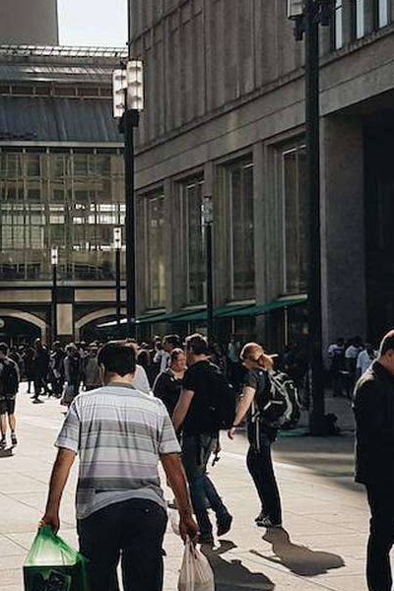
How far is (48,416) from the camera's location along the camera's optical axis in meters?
36.3

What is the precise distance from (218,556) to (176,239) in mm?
48918

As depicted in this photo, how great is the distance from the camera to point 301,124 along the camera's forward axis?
1851 inches

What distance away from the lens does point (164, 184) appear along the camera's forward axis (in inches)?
2448

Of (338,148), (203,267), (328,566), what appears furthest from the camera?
(203,267)

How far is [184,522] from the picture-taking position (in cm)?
792

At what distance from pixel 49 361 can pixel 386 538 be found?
4078 cm

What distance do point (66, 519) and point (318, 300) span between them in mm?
12304

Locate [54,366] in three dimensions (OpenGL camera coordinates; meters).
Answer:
(-4.86, -2.44, -52.90)

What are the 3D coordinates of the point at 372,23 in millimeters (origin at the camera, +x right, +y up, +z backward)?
(4676, 7250, -41315)

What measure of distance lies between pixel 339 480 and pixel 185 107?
134 ft

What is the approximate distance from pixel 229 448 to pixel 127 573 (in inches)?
697

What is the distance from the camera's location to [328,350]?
4318 cm

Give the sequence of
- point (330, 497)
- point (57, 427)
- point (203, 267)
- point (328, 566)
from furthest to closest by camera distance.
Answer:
1. point (203, 267)
2. point (57, 427)
3. point (330, 497)
4. point (328, 566)

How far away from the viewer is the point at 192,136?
2288 inches

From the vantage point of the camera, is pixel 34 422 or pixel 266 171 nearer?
pixel 34 422

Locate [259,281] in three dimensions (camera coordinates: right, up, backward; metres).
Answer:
(2.05, 0.48, -51.41)

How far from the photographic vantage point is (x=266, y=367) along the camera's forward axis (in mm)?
14384

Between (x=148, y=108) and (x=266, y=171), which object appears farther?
(x=148, y=108)

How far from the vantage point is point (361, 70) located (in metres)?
41.9

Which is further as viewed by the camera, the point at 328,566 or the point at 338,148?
the point at 338,148

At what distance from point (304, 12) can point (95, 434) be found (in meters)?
21.5

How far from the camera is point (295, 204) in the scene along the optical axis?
4891 centimetres
